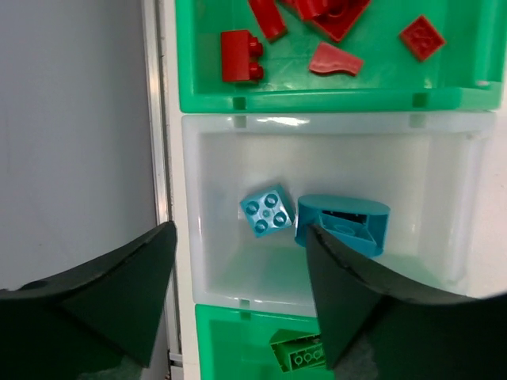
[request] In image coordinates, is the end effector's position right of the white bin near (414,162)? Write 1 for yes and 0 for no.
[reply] 0
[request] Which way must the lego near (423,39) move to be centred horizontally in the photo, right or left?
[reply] Left.
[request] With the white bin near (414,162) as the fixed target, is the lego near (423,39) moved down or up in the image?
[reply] Down.
